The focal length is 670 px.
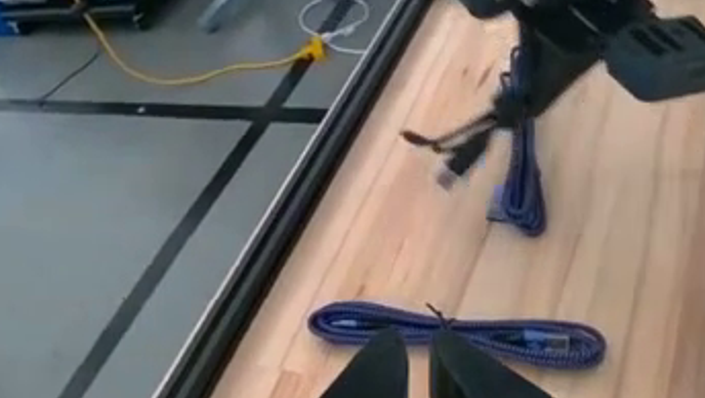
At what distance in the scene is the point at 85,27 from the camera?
3106 millimetres

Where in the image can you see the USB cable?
[521, 183]

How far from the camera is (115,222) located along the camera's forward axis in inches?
79.77

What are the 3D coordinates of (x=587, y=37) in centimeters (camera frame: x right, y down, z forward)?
(11.1, -7.6, 31.8)

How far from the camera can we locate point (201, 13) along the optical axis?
9.282 ft

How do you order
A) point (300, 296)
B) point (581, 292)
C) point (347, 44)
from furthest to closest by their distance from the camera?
point (347, 44)
point (300, 296)
point (581, 292)

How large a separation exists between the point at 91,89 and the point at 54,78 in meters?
0.30

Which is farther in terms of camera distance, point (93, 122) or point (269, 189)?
point (93, 122)

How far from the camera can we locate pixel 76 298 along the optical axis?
1.84 m

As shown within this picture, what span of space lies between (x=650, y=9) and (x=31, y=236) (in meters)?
2.15

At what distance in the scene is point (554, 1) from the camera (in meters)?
0.33

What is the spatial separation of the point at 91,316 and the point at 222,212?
1.483 feet

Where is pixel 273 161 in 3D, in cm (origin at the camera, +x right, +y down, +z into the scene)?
(-23.5, -11.0, 199.7)

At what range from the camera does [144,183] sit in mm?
2119

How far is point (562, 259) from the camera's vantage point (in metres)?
0.39

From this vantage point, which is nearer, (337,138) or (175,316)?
(337,138)

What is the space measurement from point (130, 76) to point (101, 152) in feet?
1.47

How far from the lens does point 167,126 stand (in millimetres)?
2322
